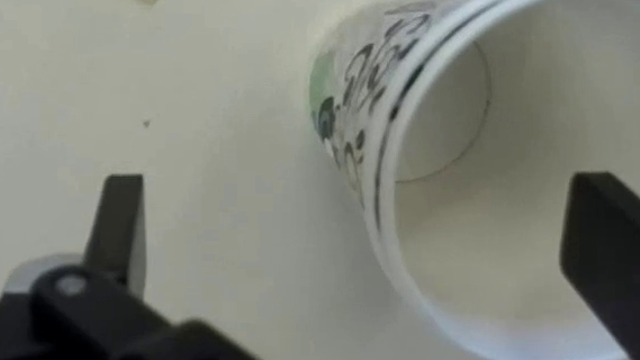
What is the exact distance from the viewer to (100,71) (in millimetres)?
275

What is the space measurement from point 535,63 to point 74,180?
0.162 m

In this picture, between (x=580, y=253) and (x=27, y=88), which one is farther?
(x=27, y=88)

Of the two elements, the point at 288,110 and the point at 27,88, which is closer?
the point at 27,88

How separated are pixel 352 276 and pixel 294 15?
10.3cm

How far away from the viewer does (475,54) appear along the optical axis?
307 mm

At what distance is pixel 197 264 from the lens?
306 mm

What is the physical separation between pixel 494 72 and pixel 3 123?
0.174 meters

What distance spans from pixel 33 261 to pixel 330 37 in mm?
131

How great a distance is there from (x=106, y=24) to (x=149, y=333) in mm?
192

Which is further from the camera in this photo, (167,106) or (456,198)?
(456,198)

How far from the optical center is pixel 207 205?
0.300 meters

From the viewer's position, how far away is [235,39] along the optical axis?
28.5 cm

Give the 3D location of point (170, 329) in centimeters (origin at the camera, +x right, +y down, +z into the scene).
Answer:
(-1.8, 1.8, 10.0)

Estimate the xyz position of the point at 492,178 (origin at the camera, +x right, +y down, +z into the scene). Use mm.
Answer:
(61, -1, 310)

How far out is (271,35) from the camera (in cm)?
28.8

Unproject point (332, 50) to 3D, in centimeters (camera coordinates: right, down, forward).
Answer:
(0.4, -4.4, 27.6)

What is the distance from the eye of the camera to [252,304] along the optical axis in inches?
12.47

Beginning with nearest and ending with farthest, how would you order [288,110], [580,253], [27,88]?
[580,253] < [27,88] < [288,110]

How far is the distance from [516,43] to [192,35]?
11.0cm

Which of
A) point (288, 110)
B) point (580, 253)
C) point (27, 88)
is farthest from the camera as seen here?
point (288, 110)

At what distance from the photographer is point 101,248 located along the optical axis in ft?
0.417

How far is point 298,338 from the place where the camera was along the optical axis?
0.326m
